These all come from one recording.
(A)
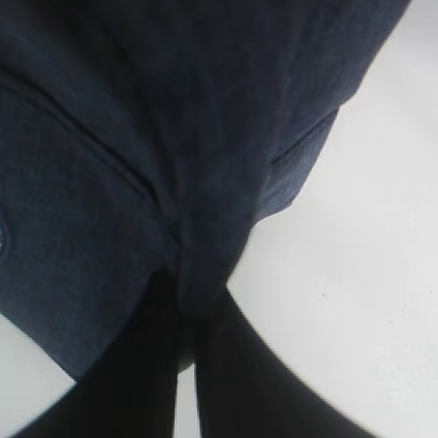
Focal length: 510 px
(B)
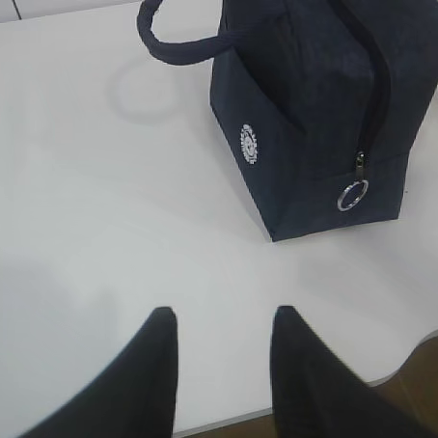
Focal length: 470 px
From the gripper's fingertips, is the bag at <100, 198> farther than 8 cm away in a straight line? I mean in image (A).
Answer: No.
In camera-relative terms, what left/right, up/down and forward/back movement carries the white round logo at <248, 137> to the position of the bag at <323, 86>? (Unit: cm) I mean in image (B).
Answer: 4.0 cm to the right, 1.4 cm up and 10.7 cm back.
